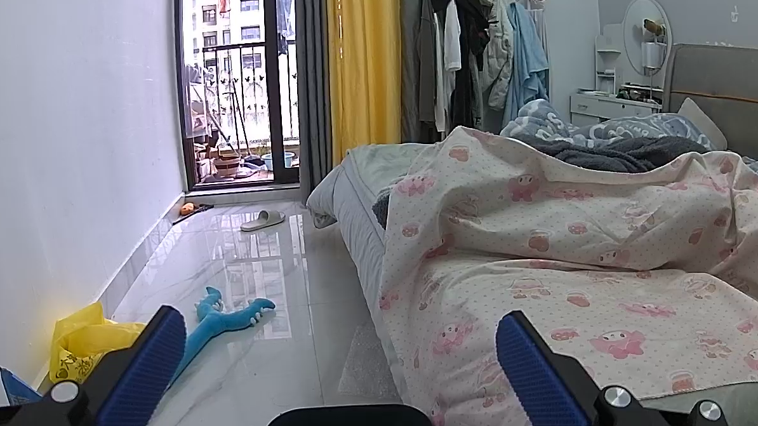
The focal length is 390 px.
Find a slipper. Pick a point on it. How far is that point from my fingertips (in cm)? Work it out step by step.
Where the fingertips would meet: pixel (337, 303), depth ~ 13.1 cm
Slipper: pixel (269, 218), depth ~ 200.4 cm
Ahead = object depth - fingertip depth = 200.4 - 13.1 = 187.3 cm
Right of the fingertips ~ -35.6 cm
Down from the fingertips ~ 4.9 cm
Distance = sqrt(ahead**2 + right**2 + down**2) = sqrt(187.3**2 + (-35.6)**2 + 4.9**2) = 190.7 cm
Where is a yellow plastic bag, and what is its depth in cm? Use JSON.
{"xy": [82, 335], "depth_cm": 76.7}
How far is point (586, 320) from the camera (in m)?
0.348
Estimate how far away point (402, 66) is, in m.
2.128
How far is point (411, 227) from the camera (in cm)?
57.0
